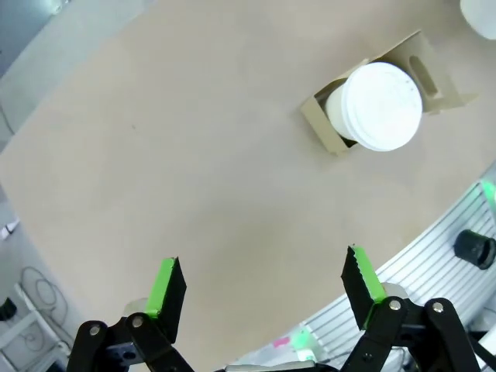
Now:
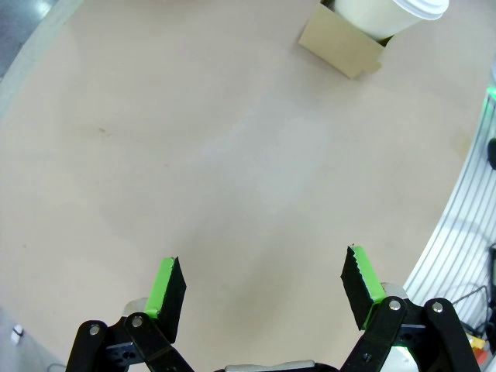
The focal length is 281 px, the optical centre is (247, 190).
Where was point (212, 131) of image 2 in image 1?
[208, 158]
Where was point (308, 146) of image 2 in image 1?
[273, 192]
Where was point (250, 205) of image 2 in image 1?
[216, 218]
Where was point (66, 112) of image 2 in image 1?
[110, 102]
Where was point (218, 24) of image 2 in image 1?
[243, 73]
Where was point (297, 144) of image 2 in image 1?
[265, 188]
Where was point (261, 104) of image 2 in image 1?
[250, 150]
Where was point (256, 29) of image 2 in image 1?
[270, 88]
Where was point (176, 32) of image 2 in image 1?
[209, 69]
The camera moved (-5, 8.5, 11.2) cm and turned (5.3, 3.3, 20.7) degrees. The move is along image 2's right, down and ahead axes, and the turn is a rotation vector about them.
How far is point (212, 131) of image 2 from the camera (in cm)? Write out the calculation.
Same point in image 1: (208, 158)
Lens distortion: small
Corrected for the turn = (208, 158) rotated by (-5.3, -3.3, -20.7) degrees = (188, 202)
Parallax in y = 202 - 131 = 71 px
Pixels from centre = 202 - 190 = 12 px
Depth = (focal length * move down - pixels from centre * move ahead) / parallax = (281 * 8.5 - 12 * 11.2) / 71 = (2388.5 - 134.4) / 71 = 2254.1 / 71 = 31.7 cm
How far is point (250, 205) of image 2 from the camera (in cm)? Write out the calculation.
Same point in image 1: (216, 218)
Lens distortion: small
Corrected for the turn = (216, 218) rotated by (-5.3, -3.3, -20.7) degrees = (216, 257)
Parallax in y = 257 - 205 = 52 px
Pixels from centre = 257 - 190 = 67 px
Depth = (focal length * move down - pixels from centre * move ahead) / parallax = (281 * 8.5 - 67 * 11.2) / 52 = (2388.5 - 750.4) / 52 = 1638.1 / 52 = 31.5 cm
